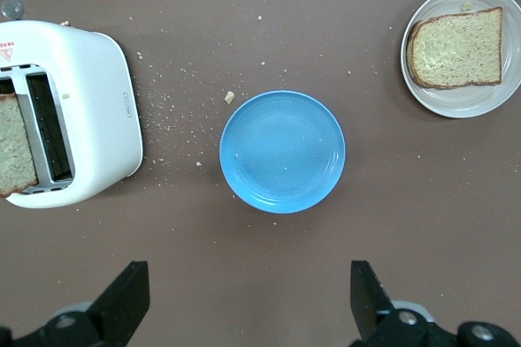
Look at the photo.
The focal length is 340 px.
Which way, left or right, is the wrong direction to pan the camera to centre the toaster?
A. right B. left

A.

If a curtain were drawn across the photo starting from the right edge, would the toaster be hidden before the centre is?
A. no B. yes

A.

